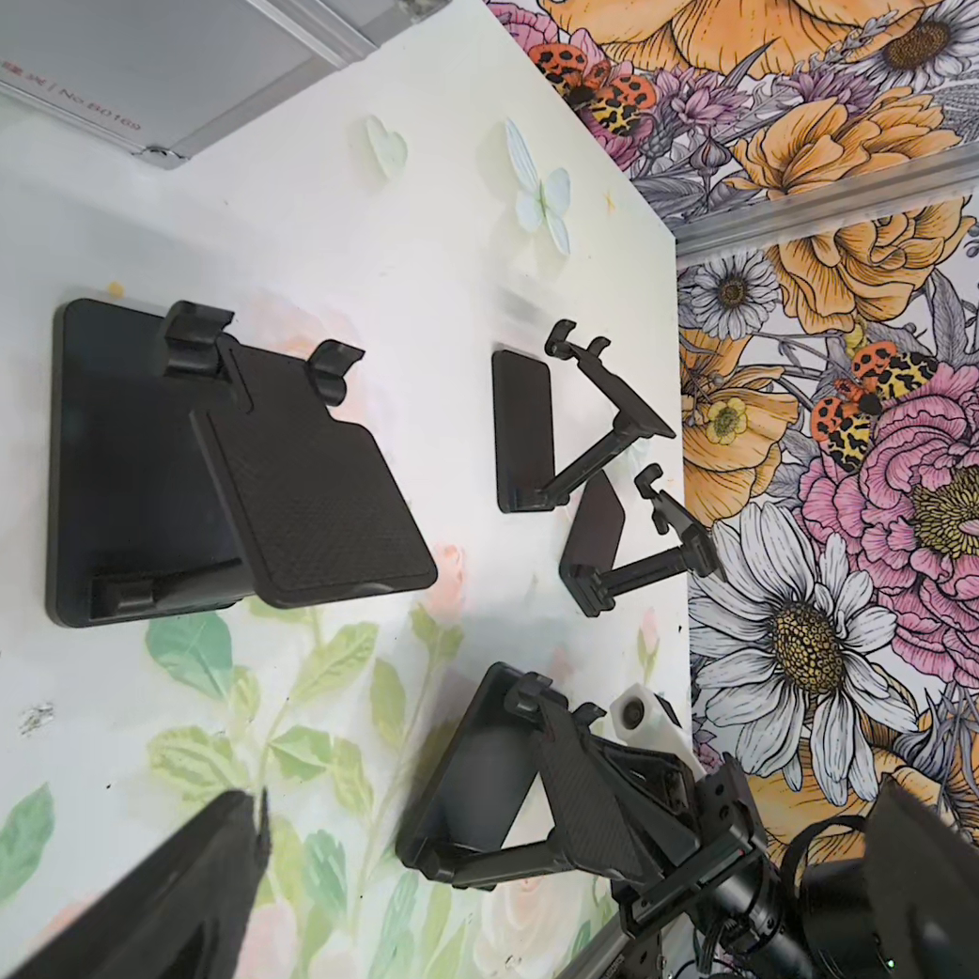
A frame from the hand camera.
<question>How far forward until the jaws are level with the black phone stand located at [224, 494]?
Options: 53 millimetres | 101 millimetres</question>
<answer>101 millimetres</answer>
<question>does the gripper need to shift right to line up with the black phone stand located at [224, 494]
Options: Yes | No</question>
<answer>No</answer>
